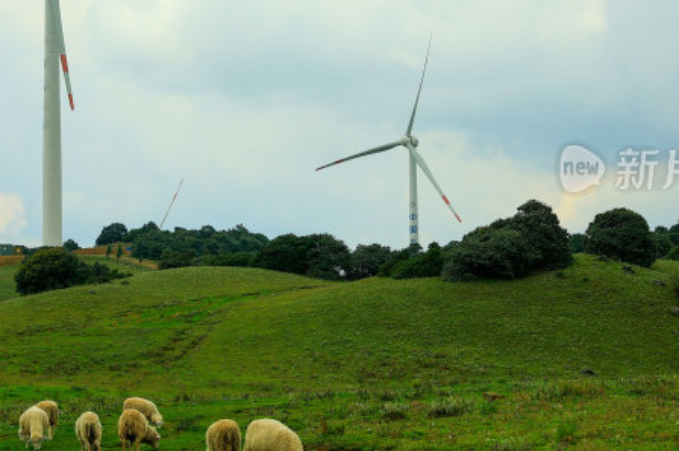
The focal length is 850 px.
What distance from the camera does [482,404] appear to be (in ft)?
95.8

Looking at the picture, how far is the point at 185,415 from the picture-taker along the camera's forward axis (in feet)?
116

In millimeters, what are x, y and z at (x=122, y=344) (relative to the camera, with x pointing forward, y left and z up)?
(66688, 17118, -9339)

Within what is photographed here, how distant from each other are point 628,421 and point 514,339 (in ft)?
154

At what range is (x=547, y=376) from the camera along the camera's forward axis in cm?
5438

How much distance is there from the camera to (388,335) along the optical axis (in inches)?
2730

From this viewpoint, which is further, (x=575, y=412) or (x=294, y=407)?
(x=294, y=407)

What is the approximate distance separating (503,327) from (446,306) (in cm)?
780

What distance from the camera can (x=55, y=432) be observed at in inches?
1167

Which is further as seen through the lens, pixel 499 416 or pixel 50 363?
pixel 50 363

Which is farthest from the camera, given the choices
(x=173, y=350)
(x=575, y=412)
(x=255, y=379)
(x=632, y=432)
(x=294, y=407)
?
(x=173, y=350)

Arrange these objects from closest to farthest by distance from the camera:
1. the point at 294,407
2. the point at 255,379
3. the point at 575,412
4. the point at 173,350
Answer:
the point at 575,412, the point at 294,407, the point at 255,379, the point at 173,350

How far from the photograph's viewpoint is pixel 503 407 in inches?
1113

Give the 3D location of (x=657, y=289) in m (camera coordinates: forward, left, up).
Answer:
(80.82, -29.13, -5.84)

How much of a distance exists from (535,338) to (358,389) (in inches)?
1151

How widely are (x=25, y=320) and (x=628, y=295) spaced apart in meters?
55.1

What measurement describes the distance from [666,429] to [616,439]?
133 cm

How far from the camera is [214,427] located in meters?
22.1

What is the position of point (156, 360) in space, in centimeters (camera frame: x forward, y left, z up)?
(6168, 1326, -980)

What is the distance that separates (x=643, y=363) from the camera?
63.4 m

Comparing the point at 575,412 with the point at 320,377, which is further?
the point at 320,377

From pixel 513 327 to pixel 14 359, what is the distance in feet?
127

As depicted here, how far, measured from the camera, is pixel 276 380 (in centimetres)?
5236
